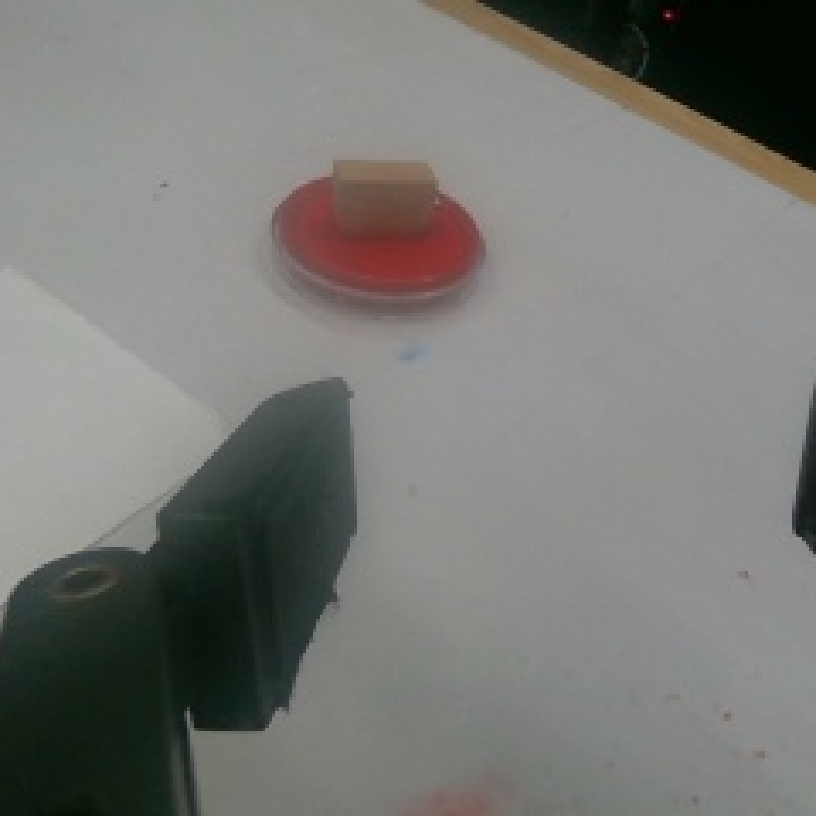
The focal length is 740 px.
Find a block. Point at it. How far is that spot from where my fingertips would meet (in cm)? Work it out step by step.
Where the fingertips would meet: at (576, 464), depth ≈ 11.2 cm
Block: at (385, 195), depth ≈ 26.1 cm
Forward = object depth − fingertip depth = 26.1 − 11.2 = 14.9 cm
Right of the fingertips ≈ -5.5 cm
Down from the fingertips ≈ -8.4 cm
Total distance = √(forward² + right² + down²) = √(14.9² + (-5.5)² + (-8.4)²) = 18.0 cm
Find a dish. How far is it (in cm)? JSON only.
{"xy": [379, 246], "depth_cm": 27.0}
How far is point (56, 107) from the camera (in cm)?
31.6
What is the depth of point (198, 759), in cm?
15.5
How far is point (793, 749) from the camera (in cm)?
18.6
